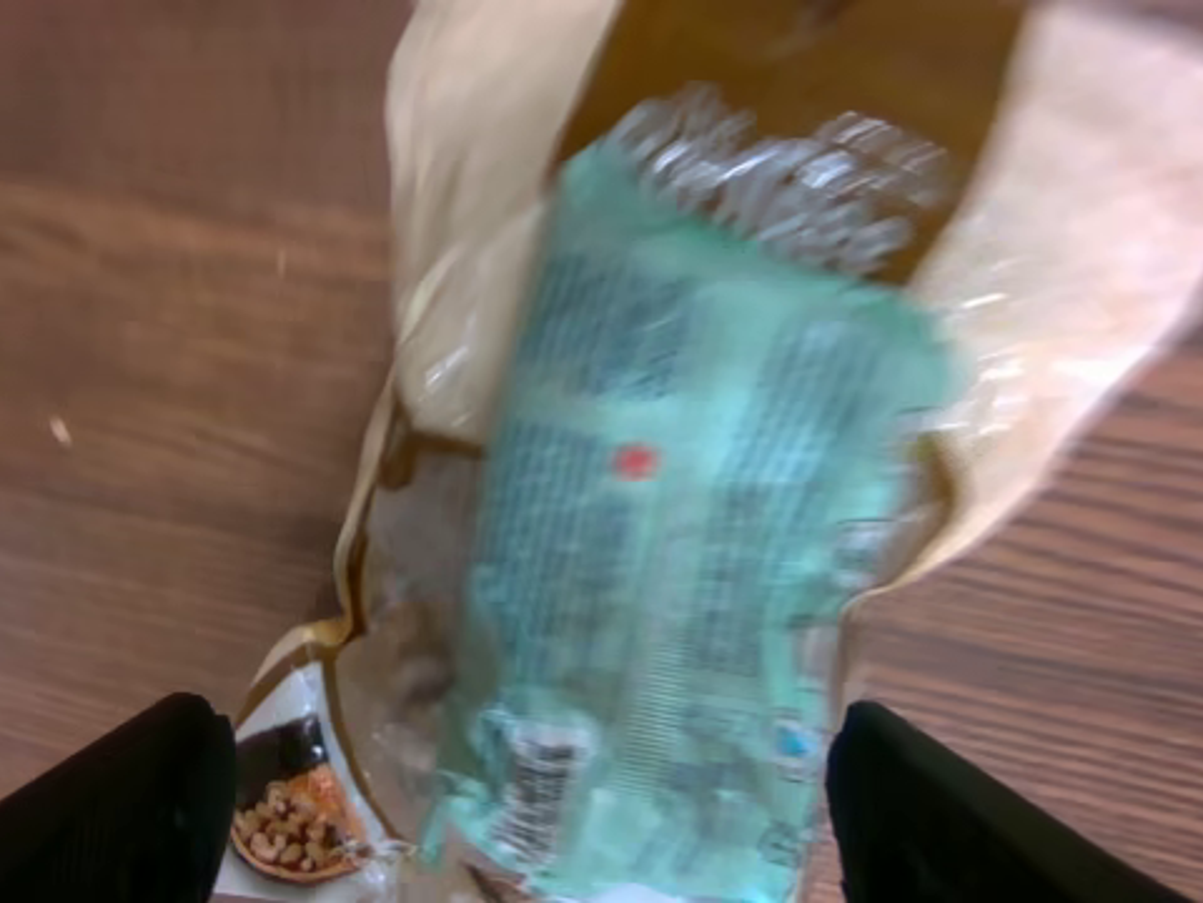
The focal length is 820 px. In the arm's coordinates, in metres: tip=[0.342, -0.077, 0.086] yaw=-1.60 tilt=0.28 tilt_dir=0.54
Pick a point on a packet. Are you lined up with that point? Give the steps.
Packet: pixel (986, 101)
Spot straight below the gripper: (577, 509)
Offset right in the picture ≈ 0.076 m
Offset up in the picture ≈ 0.085 m
Picture right, in the arm's axes = (cos(yaw), sin(yaw)) = (cos(-1.60), sin(-1.60)) = (-0.029, -1.000)
Picture up, in the arm's axes = (-sin(yaw), cos(yaw)) = (1.000, -0.029)
Move = offset right × picture right + offset up × picture up = 0.076 × (-0.029, -1.000) + 0.085 × (1.000, -0.029) = (0.083, -0.078) m
New position = tip + move = (0.342, -0.077) + (0.083, -0.078) = (0.425, -0.155) m
Length of the move = √(0.083² + (-0.078)²) = 0.114 m
Lined up (within 0.02 m)? 0.114 ≥ 0.02, so no
